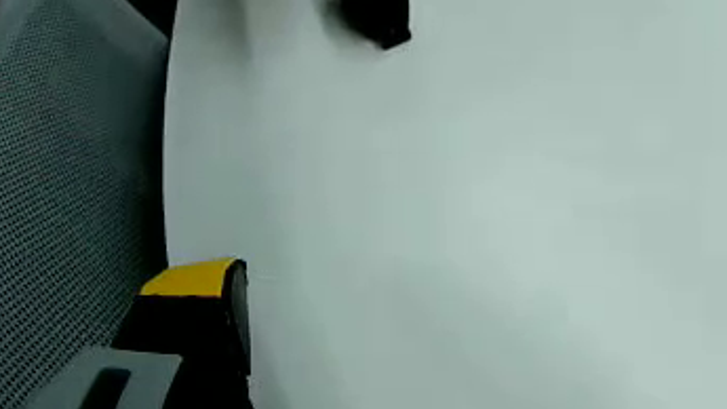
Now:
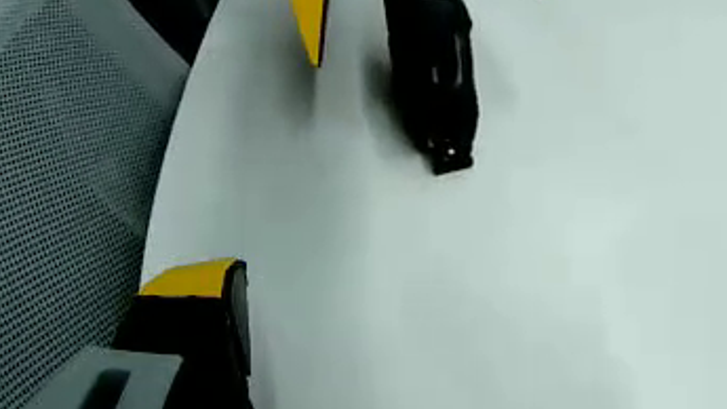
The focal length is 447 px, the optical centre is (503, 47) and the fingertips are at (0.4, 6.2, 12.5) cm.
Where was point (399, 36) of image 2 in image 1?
out of view
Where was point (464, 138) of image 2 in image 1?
[401, 20]
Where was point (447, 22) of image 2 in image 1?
out of view
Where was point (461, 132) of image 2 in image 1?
[397, 13]
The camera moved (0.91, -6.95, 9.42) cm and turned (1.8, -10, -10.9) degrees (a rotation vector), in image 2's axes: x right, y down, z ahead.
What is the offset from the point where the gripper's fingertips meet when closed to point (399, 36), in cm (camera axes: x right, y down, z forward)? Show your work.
In image 1: out of view, so can't triangulate
Depth ≈ 24.4 cm
Right of the camera = (x - centre x) · depth / focal length = (399 - 503) · 24.4 / 447 = -5.7 cm
Down from the camera = (y - centre y) · depth / focal length = (36 - 47) · 24.4 / 447 = -0.6 cm
Offset = (right, down, depth) - fingertips = (-5.7, -0.6, 24.4) - (0.4, 6.2, 12.5) = (-6.1, -6.8, 11.9) cm
Between the fingers? no
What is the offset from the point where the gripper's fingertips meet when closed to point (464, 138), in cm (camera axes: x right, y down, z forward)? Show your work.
In image 1: (401, 20)
Lens distortion: small
With the camera's turn undone = (401, 20) rotated by (-1.8, 10, 10.9) degrees = (486, 23)
Shift in y = 23 - 138 = -115 px
Pixels from centre = 23 - 47 = -24 px
Depth = (focal length · move down - pixels from centre · move ahead) / shift = (447 · (-6.95) - (-24) · 9.42) / (-115) = (-3106.65 - (-226.08)) / (-115) = -2880.57 / (-115) = 25.0 cm
Right of the camera = (x - centre x) · depth / focal length = (464 - 503) · 25.0 / 447 = -2.2 cm
Down from the camera = (y - centre y) · depth / focal length = (138 - 47) · 25.0 / 447 = 5.1 cm
Offset = (right, down, depth) - fingertips = (-2.2, 5.1, 25.0) - (0.4, 6.2, 12.5) = (-2.6, -1.1, 12.5) cm
Between the fingers? no
